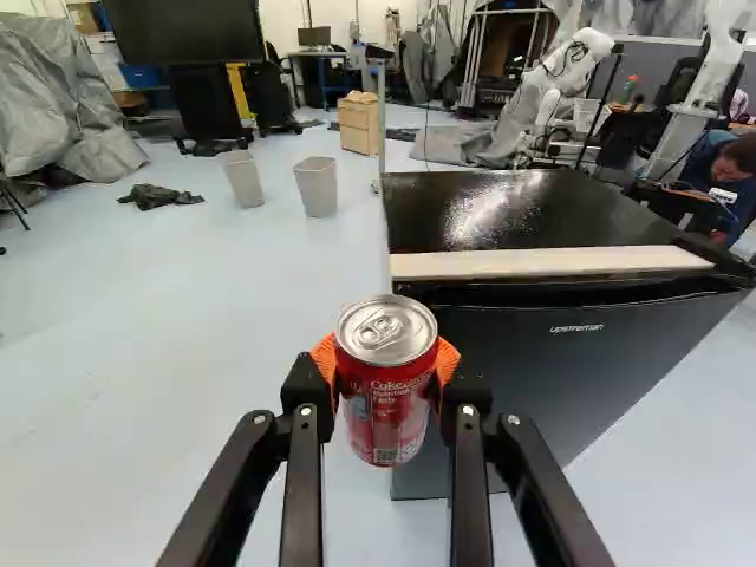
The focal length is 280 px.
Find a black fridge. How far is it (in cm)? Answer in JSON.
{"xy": [571, 345], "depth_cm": 38.3}
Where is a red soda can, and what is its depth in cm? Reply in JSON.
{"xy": [379, 398], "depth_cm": 15.7}
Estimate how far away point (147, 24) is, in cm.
259.4
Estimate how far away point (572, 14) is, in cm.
252.6
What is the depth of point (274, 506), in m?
0.800
